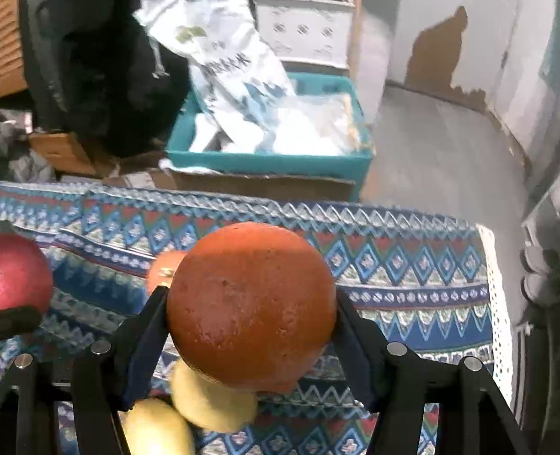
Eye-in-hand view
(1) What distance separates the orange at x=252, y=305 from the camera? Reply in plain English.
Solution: In camera coordinates, the orange at x=252, y=305 has a depth of 8.3 cm.
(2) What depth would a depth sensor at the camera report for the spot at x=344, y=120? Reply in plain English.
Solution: The camera sees the spot at x=344, y=120 at a depth of 40.6 cm.
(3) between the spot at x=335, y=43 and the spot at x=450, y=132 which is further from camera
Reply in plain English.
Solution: Of the spot at x=335, y=43 and the spot at x=450, y=132, the camera is farther from the spot at x=450, y=132.
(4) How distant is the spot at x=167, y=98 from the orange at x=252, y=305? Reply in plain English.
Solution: The 3D distance between the orange at x=252, y=305 and the spot at x=167, y=98 comes to 59.1 cm.
